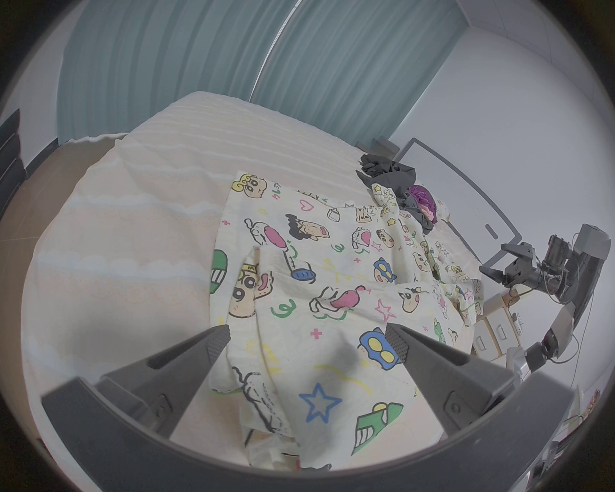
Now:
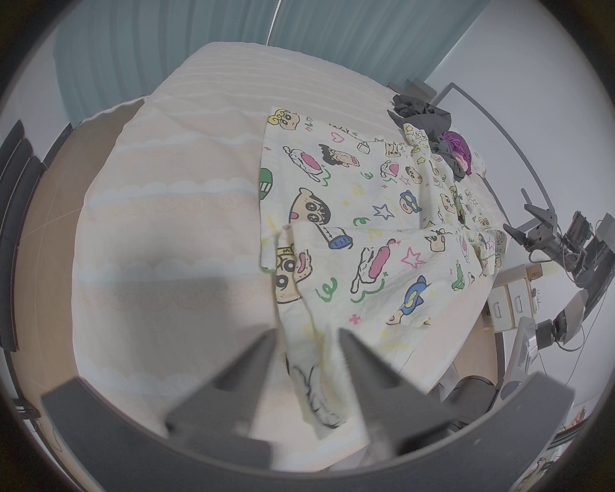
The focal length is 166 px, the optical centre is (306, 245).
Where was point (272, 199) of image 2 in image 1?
[224, 293]
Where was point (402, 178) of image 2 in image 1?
[374, 244]
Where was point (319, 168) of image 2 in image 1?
[284, 245]
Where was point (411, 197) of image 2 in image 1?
[385, 264]
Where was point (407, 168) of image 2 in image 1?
[378, 231]
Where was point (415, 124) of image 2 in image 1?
[382, 183]
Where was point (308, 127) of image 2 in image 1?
[276, 194]
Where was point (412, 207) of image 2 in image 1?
[387, 276]
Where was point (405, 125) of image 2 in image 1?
[374, 185]
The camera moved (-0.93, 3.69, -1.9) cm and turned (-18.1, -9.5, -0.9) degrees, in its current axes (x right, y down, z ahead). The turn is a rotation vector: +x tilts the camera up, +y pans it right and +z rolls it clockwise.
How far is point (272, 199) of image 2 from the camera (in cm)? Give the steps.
Same point in image 1: (224, 293)
Lens distortion: too large to triangulate
Depth ≈ 14.1 cm
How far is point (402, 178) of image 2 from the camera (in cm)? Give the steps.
Same point in image 1: (374, 244)
Lens distortion: too large to triangulate
Depth ≈ 24.9 cm
